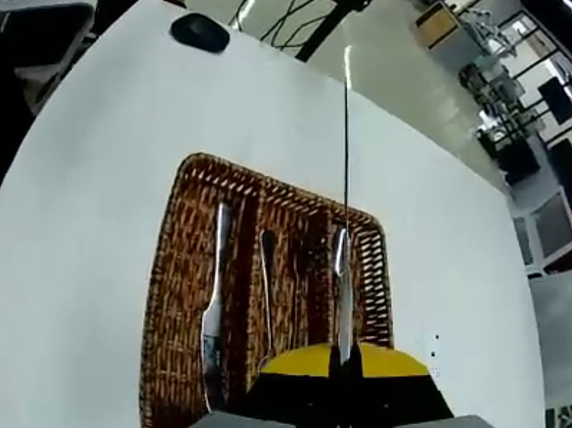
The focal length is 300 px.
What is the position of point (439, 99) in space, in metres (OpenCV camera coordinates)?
(1.907, -1.486, 3.312)

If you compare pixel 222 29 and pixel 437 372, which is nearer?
pixel 437 372

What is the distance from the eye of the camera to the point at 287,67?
0.502m

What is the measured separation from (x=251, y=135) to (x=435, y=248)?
1.226 ft

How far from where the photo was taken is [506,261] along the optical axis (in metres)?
0.664

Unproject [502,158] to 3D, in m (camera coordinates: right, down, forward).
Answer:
(3.129, -0.834, 3.564)

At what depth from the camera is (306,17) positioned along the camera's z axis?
233.7 centimetres

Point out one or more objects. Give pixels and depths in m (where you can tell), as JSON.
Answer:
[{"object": "white tabletop", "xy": [66, 262]}, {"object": "knife", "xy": [214, 319], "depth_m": 0.268}, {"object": "wicker basket", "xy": [169, 305], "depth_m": 0.256}, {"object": "thin utensil", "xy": [346, 162]}, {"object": "spoon", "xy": [337, 255]}]

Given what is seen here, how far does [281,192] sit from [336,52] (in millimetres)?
2560

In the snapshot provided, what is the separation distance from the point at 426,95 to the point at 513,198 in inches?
77.84

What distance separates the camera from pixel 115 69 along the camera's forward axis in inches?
12.73

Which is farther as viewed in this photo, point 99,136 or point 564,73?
point 564,73

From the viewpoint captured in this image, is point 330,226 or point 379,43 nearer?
point 330,226

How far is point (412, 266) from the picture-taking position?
447 mm

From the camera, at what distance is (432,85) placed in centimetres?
342.8

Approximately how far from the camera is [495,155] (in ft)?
11.978

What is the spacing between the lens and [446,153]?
706mm

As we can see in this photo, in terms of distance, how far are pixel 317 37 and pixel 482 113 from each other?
5.149m
